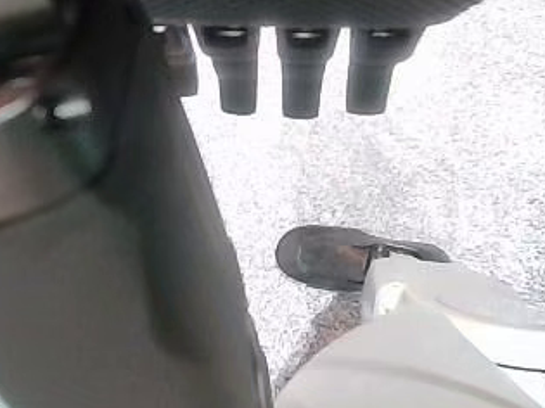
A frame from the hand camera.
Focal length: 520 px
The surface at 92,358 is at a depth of 2.7 inches.
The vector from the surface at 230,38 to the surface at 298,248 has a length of 18.7 inches.
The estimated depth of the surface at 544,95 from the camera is 22.5 inches.
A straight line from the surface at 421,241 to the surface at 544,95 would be 8.3 inches long.
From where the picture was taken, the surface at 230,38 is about 4.3 inches away.
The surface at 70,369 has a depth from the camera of 2.7 inches.
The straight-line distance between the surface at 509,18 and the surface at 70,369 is 24.8 inches.
